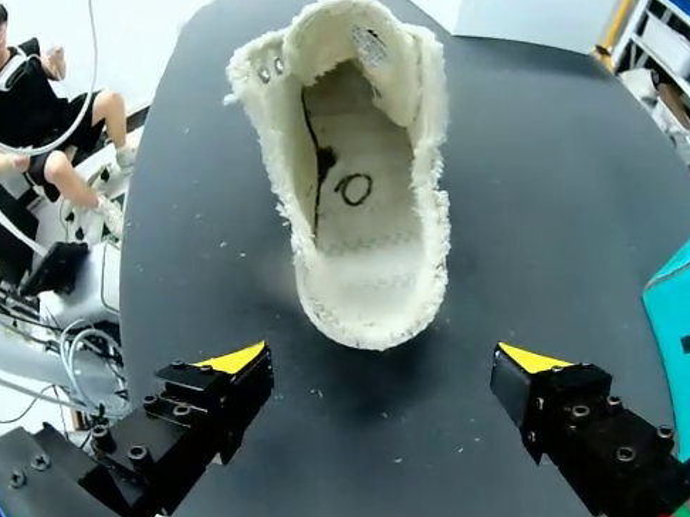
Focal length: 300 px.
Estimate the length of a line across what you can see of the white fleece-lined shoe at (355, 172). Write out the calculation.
Real span: about 7.2 cm
Endpoints: (279, 199), (441, 143)
Apparent span = sqrt((441 - 279)^2 + (199 - 143)^2) = 171 px
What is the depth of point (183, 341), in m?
0.143
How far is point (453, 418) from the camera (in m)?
0.137
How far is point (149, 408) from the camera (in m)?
0.054
